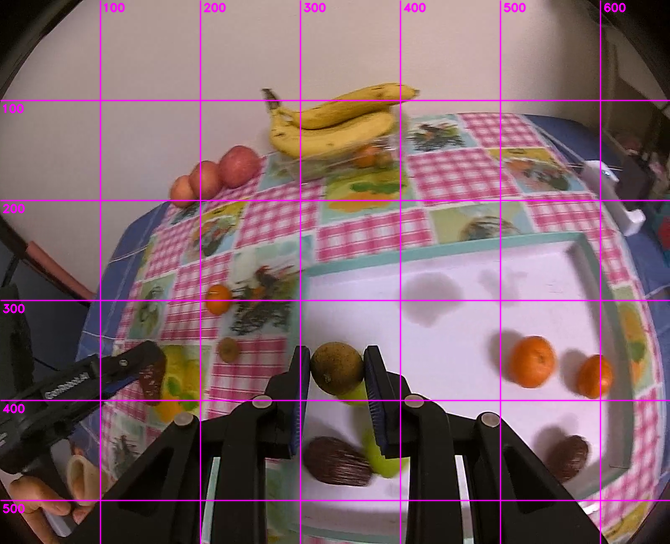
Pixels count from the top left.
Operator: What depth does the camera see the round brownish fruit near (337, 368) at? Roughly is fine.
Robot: The camera is 11 cm from the round brownish fruit near (337, 368).
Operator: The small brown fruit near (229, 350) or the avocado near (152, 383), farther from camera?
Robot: I'd go with the small brown fruit.
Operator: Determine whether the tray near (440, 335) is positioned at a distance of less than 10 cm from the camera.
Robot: no
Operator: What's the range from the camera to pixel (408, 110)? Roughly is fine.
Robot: It's 36 cm away.
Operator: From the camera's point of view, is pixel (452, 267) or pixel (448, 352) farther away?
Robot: Looks like pixel (452, 267).
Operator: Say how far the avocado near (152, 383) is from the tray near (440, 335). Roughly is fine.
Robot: I get 25 cm.
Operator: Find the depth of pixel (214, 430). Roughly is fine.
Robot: Looks like 7 cm.
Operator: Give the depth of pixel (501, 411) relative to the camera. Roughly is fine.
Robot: It's 15 cm away.
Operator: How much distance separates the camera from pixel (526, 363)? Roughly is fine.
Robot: The depth is 14 cm.
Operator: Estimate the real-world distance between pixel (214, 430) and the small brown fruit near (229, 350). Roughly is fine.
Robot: roughly 18 cm
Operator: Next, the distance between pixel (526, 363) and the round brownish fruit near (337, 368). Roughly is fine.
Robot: Straight line: 13 cm.
